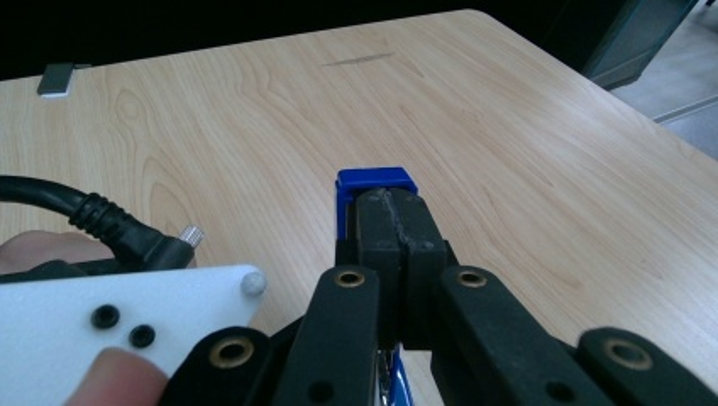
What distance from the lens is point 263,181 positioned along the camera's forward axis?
0.906 feet

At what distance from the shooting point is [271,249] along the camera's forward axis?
23.9 centimetres

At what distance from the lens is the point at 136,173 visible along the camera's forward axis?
10.61 inches

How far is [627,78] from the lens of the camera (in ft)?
5.329

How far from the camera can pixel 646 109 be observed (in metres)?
1.595

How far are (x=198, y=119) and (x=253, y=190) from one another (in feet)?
0.323

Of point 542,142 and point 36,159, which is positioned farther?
point 542,142

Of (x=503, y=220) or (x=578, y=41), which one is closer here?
(x=503, y=220)

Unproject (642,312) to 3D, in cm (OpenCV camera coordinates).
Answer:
(18.4, 7.0, 23.5)

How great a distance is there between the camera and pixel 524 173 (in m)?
0.310

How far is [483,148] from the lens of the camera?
0.327 meters

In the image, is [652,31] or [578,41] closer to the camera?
[578,41]

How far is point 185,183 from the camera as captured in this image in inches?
10.54

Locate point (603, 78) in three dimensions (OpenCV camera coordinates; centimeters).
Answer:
(99.4, -50.6, 147.1)

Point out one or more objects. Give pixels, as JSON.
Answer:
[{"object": "raised blue lid", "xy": [373, 180]}]

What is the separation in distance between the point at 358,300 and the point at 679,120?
2.061m

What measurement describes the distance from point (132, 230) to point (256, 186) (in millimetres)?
189

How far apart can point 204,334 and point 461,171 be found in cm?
26.7
